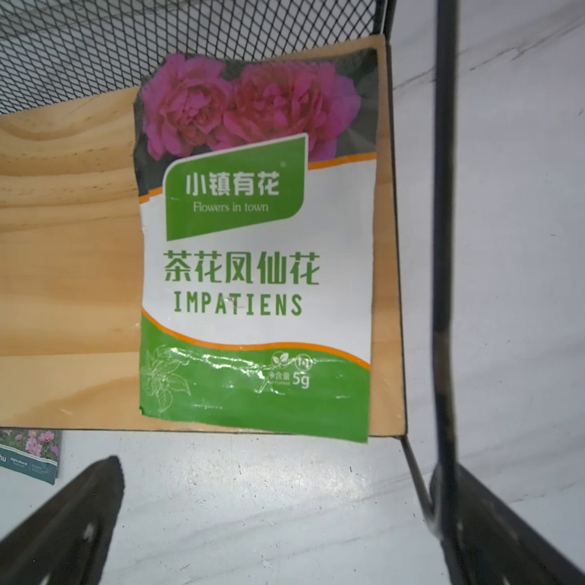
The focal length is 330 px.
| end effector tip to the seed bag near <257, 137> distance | 118 millimetres. |
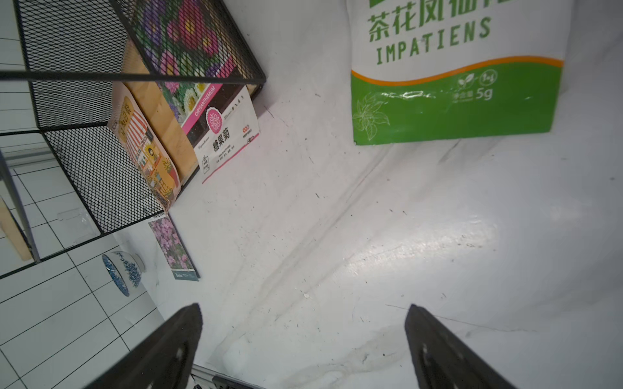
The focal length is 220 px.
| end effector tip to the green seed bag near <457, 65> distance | 151 millimetres. |
